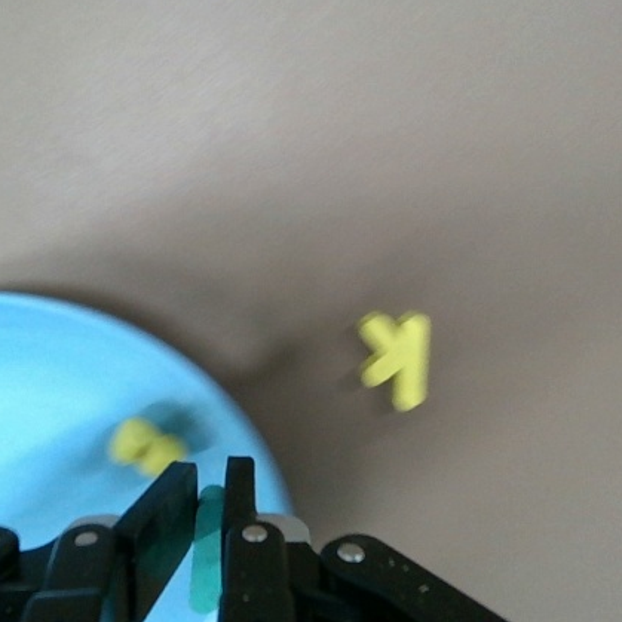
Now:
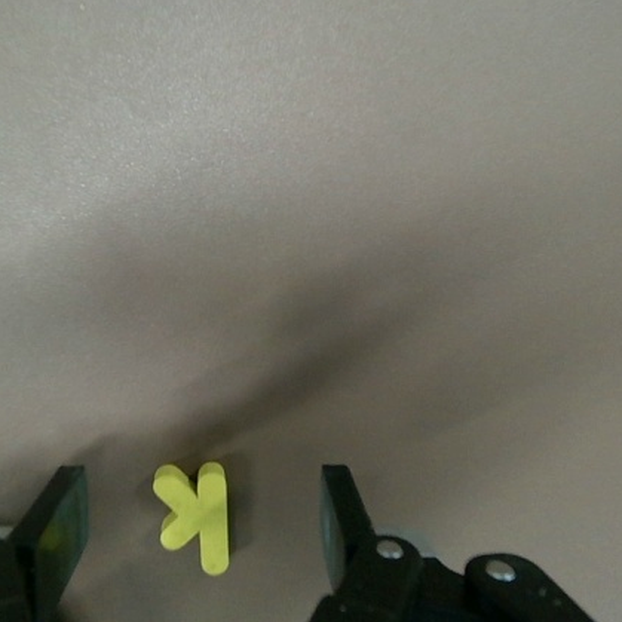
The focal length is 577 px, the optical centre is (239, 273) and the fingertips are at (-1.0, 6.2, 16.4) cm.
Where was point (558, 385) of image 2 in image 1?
out of view
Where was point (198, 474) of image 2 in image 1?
[400, 320]
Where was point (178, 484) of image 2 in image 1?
[382, 328]
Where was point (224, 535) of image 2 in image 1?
[418, 376]
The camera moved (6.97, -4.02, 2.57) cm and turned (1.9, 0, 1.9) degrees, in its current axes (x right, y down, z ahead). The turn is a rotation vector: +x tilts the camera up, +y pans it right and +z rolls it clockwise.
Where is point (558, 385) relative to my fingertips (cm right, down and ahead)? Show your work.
Same point in image 1: out of view, so can't triangulate
Depth ≈ 18.9 cm
Right of the camera ≈ 10.6 cm
Down from the camera ≈ 3.7 cm
From the fingertips = (right, down, depth) - fingertips = (10.6, 3.7, 18.9) - (-1.0, 6.2, 16.4) = (11.6, -2.5, 2.5) cm
Would the fingertips close on that exact spot? no
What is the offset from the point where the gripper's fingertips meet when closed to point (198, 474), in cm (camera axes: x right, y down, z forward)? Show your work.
Same point in image 1: (400, 320)
Lens distortion: small
Without the rotation = (400, 320) rotated by (-1.9, 0, -1.9) degrees = (402, 334)
Parallax in x = 402 - 198 = 204 px
Pixels from centre = 402 - 239 = 163 px
Depth = (focal length × move right - pixels from centre × move ahead) / parallax = (577 × 6.97 - 163 × 2.57) / 204 = (4021.69 - 418.91) / 204 = 3602.78 / 204 = 17.7 cm
Right of the camera = (x - centre x) × depth / focal length = (198 - 239) × 17.7 / 577 = -1.3 cm
Down from the camera = (y - centre y) × depth / focal length = (474 - 273) × 17.7 / 577 = 6.2 cm
From the fingertips = (right, down, depth) - fingertips = (-1.3, 6.2, 17.7) - (-1.0, 6.2, 16.4) = (-0.3, 0.0, 1.3) cm
Would the fingertips close on that exact spot? maybe
